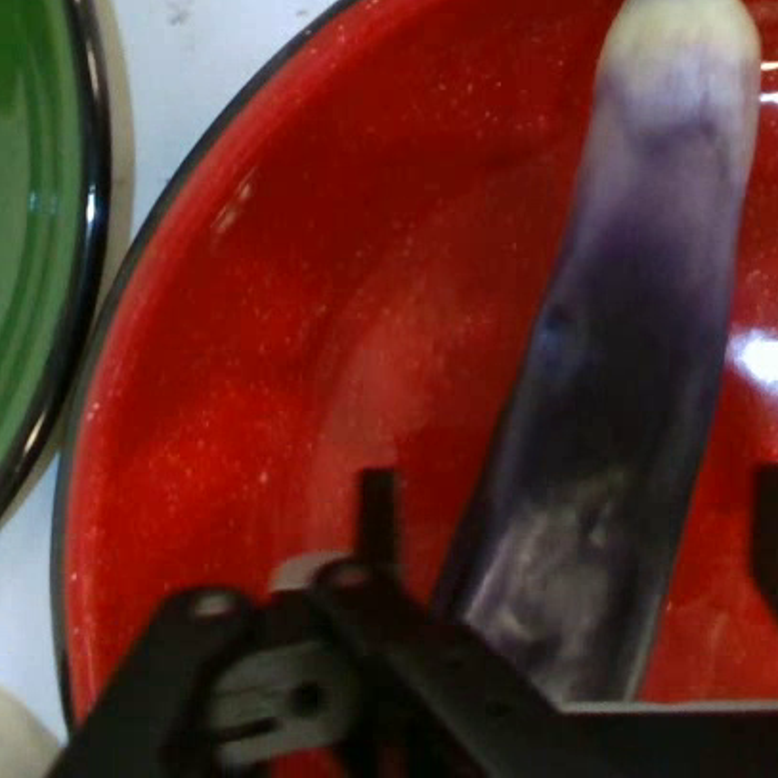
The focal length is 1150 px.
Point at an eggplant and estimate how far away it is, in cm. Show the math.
Location: (557, 572)
Endpoints: (555, 264), (728, 318)
Apparent size = sqrt((728 - 555)^2 + (318 - 264)^2) = 181 px
Physical size: about 2.7 cm
Distance = focal length * physical size / apparent size = 1150 * 2.7 / 181 = 17.2 cm
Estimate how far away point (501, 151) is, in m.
0.219
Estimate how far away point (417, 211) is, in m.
0.222
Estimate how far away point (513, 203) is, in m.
0.220
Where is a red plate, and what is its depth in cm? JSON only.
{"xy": [331, 281], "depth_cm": 22.5}
